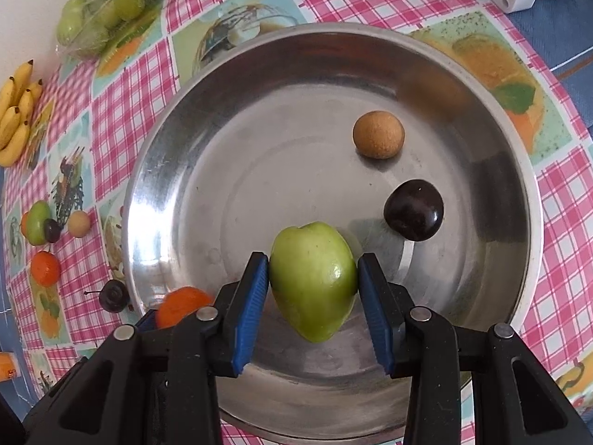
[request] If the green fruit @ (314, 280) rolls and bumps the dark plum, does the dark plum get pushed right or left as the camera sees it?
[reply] Right.
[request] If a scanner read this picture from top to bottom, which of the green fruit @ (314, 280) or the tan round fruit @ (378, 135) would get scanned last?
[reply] The green fruit.
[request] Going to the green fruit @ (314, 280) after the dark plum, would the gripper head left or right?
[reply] Left.
